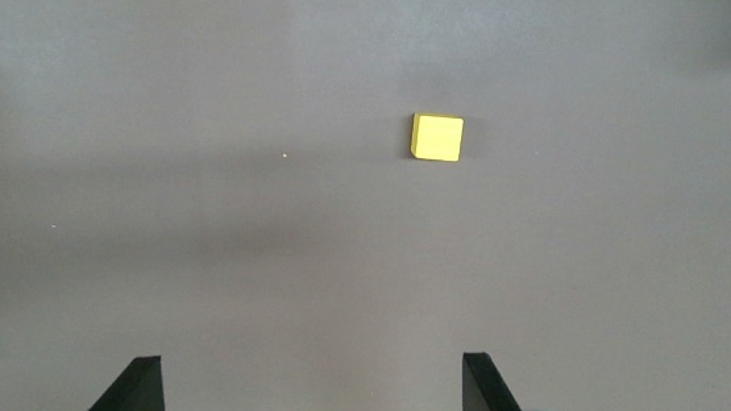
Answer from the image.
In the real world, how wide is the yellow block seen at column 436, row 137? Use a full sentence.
A grasp on the yellow block seen at column 436, row 137 requires a jaw opening of about 0.055 metres.

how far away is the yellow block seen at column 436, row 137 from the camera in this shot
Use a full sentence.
The distance from the camera to the yellow block seen at column 436, row 137 is 0.581 metres.

